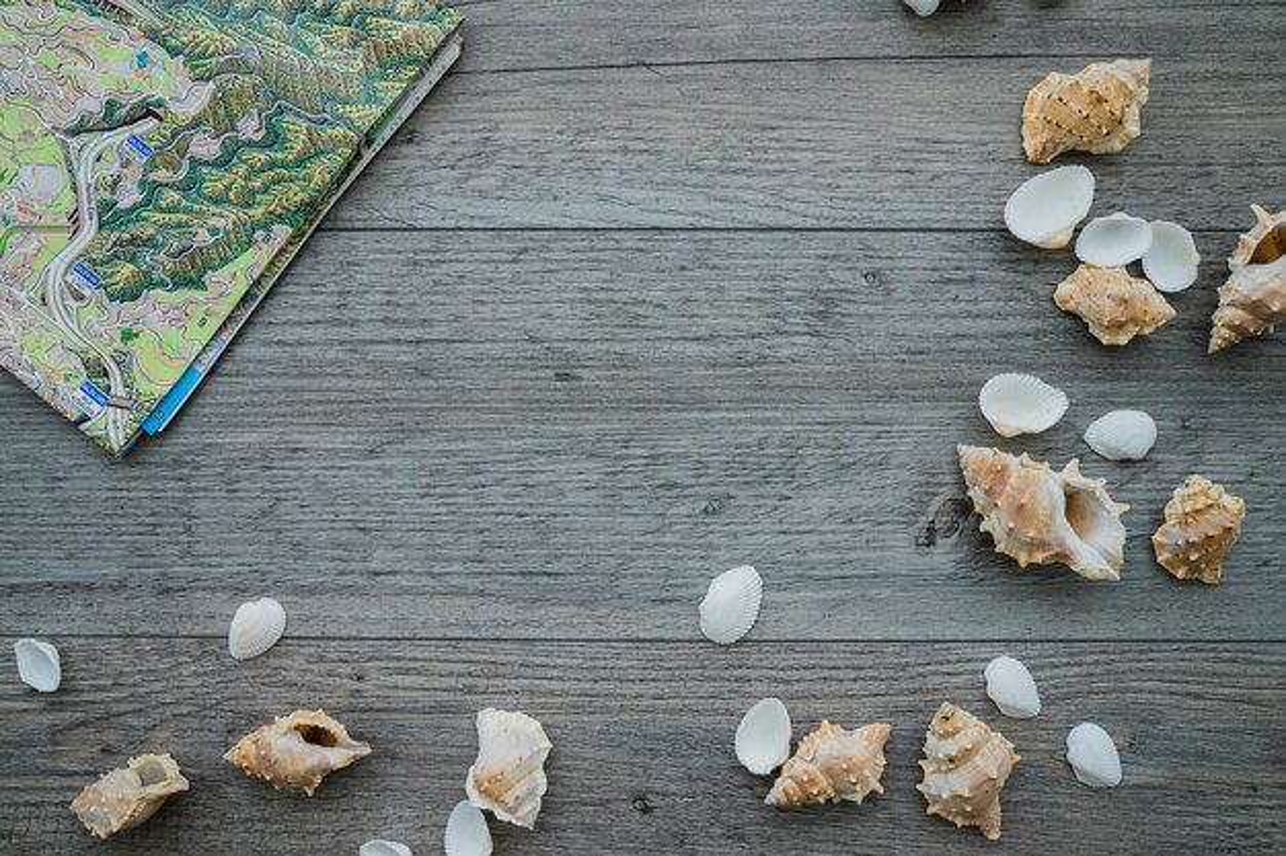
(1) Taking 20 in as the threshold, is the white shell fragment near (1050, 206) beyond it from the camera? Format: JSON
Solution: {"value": true}
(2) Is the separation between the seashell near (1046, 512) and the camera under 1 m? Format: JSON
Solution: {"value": true}
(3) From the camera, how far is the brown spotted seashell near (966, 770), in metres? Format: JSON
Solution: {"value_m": 0.575}
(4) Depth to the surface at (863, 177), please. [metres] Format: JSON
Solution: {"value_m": 0.613}
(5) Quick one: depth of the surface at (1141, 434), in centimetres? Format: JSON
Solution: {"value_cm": 59.1}
